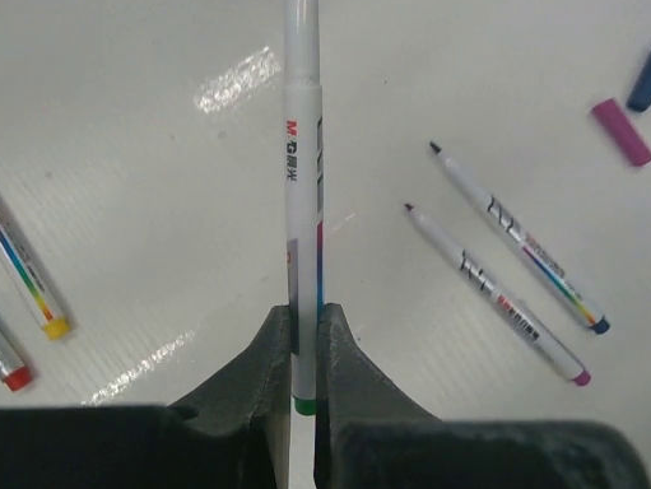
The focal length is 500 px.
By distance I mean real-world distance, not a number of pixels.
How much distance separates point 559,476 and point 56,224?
251mm

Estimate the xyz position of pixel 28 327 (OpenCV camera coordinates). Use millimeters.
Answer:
(-139, 39, 233)

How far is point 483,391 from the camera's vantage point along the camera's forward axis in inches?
10.07

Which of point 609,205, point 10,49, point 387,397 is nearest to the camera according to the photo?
point 387,397

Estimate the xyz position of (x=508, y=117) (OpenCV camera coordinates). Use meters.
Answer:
(0.099, -0.069, 0.264)

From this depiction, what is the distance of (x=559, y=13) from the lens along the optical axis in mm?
270

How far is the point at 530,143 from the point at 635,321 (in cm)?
11.4

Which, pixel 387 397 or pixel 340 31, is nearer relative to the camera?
pixel 387 397

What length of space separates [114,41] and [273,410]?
0.228 m

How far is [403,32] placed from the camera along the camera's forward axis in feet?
0.851

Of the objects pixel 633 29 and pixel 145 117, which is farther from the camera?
pixel 633 29

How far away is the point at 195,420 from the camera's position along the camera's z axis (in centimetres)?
7.0

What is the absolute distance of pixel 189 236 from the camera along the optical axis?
0.243 meters

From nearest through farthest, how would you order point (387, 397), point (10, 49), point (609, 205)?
point (387, 397)
point (10, 49)
point (609, 205)

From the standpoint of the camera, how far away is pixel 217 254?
244 millimetres

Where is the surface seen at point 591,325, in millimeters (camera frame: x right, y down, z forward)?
(141, 43, 258)

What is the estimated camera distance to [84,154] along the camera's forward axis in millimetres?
239

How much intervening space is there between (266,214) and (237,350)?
68 millimetres

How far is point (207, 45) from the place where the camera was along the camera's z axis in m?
0.248

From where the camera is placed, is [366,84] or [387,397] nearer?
[387,397]

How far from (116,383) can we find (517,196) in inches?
8.78

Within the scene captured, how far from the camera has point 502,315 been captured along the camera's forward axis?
25.9 cm

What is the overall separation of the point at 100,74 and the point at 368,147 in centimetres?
13.8
